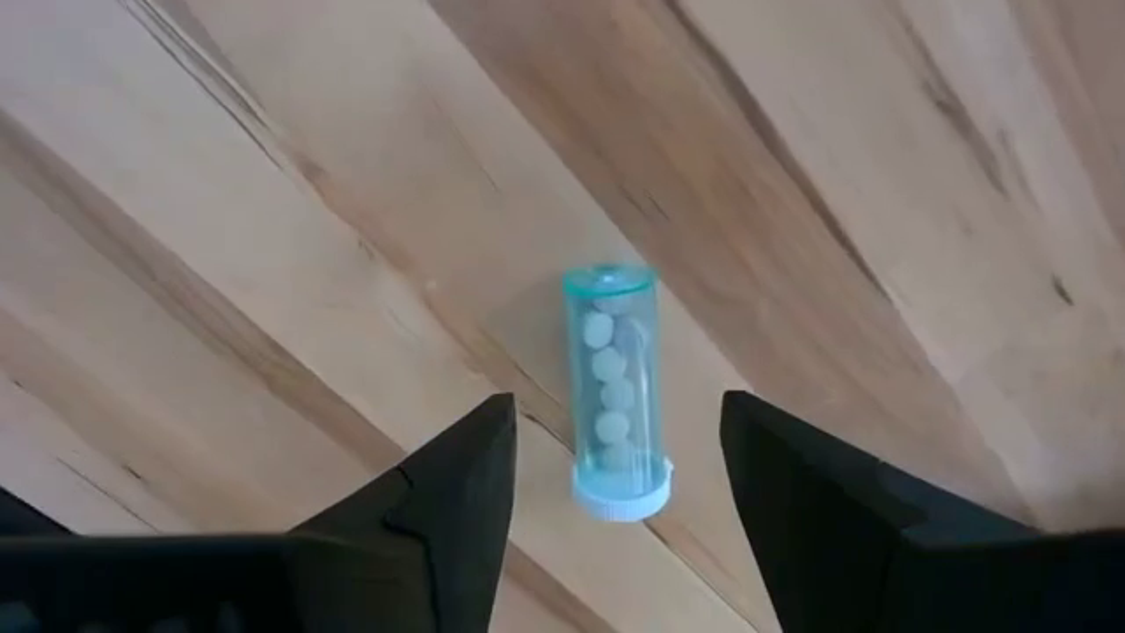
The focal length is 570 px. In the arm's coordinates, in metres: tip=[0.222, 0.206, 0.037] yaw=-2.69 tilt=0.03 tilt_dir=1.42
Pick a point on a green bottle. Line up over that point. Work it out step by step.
Green bottle: at (614, 391)
Spot straight below the gripper: (618, 330)
Error right in the image: about -0.001 m
Error up in the image: about -0.017 m
Image right, in the arm's axes = (cos(yaw), sin(yaw)) = (cos(-2.69), sin(-2.69)) = (-0.900, -0.436)
Image up, in the arm's axes = (-sin(yaw), cos(yaw)) = (0.436, -0.900)
Move = error right * image right + error up * image up = -0.001 * (-0.900, -0.436) + (-0.017) * (0.436, -0.900) = (-0.007, 0.016) m
Goal = tip + move = (0.222, 0.206) + (-0.007, 0.016) = (0.215, 0.222) m
Distance to move = sqrt((-0.007)^2 + 0.016^2) = 0.017 m
Lined up before the move (within 0.02 m)? 0.017 < 0.02, so yes
